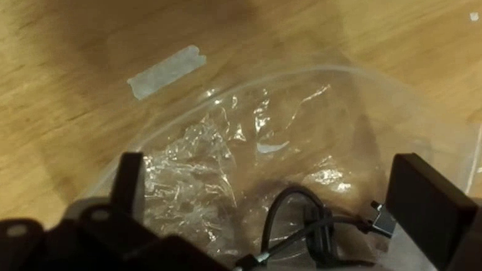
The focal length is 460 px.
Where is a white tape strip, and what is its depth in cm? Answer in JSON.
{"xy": [185, 61], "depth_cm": 24.2}
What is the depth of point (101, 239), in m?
0.104
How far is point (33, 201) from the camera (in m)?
0.256
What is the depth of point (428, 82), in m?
0.274
